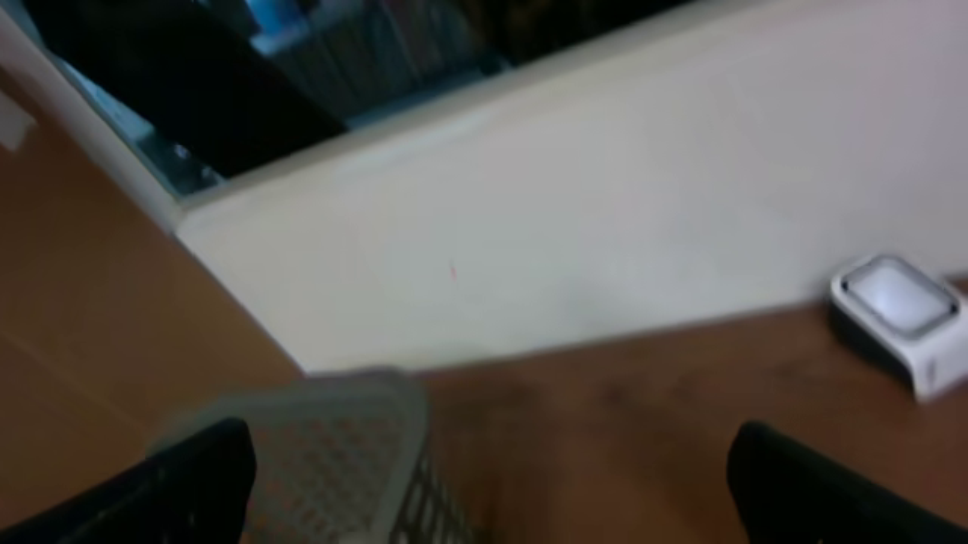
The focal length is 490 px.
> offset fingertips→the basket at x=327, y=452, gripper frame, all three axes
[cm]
14.6 cm to the left, then 27.2 cm down, then 25.8 cm forward.
